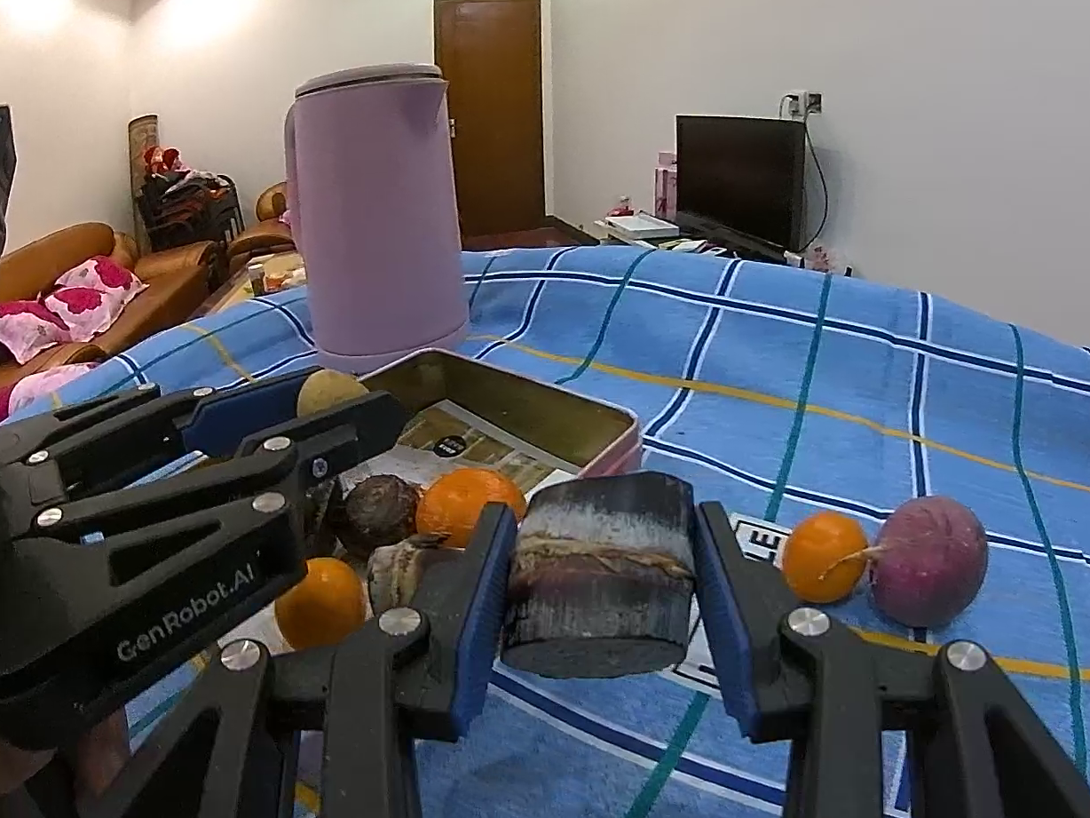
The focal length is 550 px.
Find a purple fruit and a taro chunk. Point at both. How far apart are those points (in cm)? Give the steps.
Purple fruit: at (931, 559), depth ≈ 16.3 cm
Taro chunk: at (601, 583), depth ≈ 9.0 cm
Difference in the image plane ≈ 12.3 cm
Depth difference = 16.3 − 9.0 = 7.3 cm
Distance = √(difference in the image plane² + depth difference²) = √(12.3² + 7.3²) = 14.3 cm
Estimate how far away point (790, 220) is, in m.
1.66
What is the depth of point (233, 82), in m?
3.03
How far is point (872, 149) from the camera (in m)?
1.42
